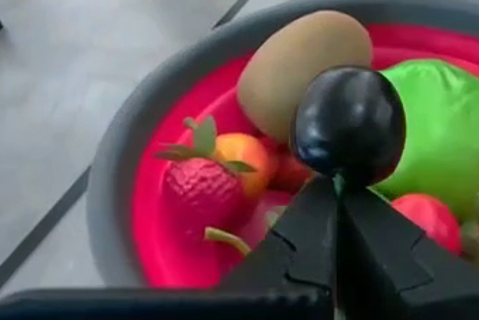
object width the small dark round fruit at (348, 130) (metres): 0.024
